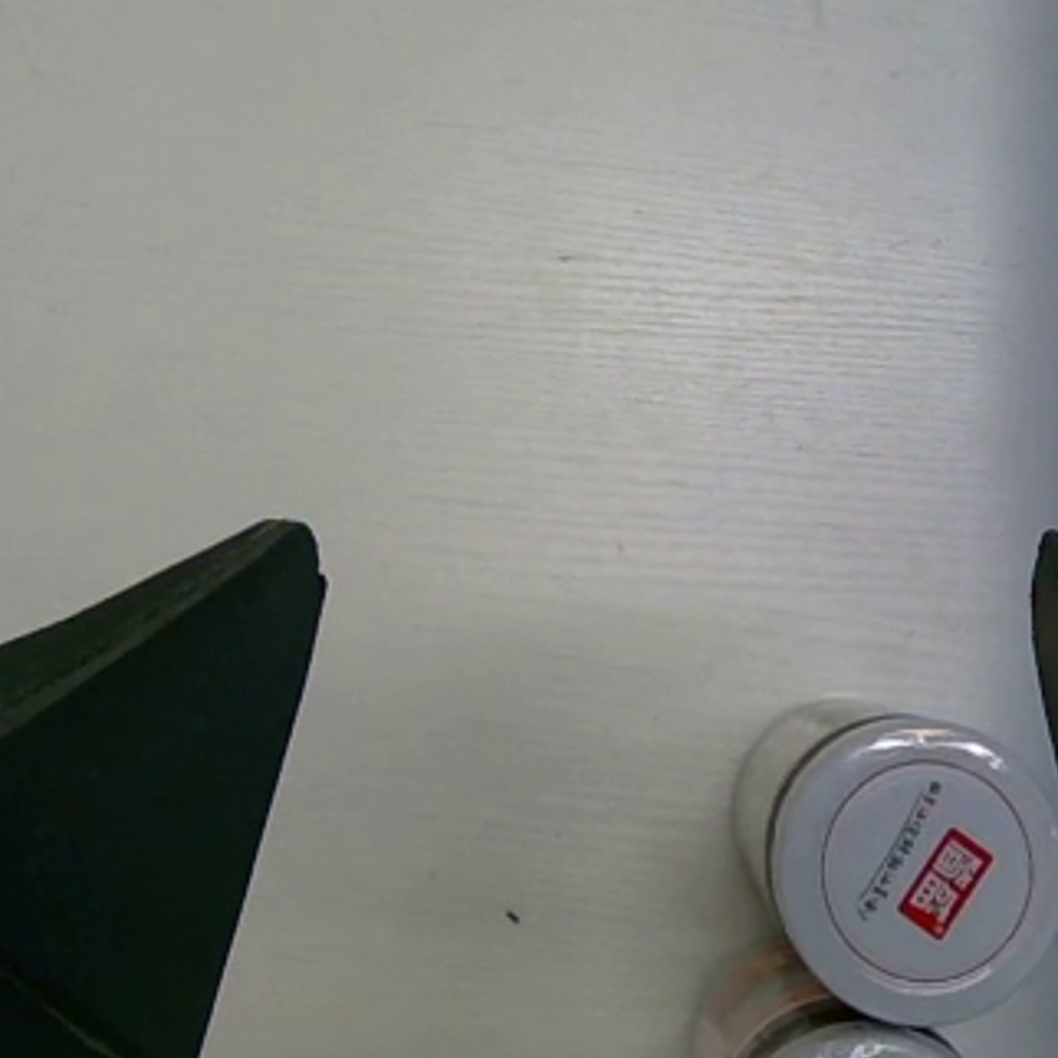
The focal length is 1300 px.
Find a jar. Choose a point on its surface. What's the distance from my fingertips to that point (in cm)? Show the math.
Where the fingertips would meet: at (667, 559), depth ≈ 14.9 cm
Jar: at (905, 846), depth ≈ 26.5 cm
Ahead = object depth - fingertip depth = 26.5 - 14.9 = 11.6 cm
Right of the fingertips ≈ 4.5 cm
Down from the fingertips ≈ 7.2 cm
Straight-line distance = √(ahead² + right² + down²) = √(11.6² + 4.5² + 7.2²) = 14.4 cm
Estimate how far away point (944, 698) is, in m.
0.366
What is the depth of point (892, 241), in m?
0.388
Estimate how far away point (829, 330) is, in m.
0.382
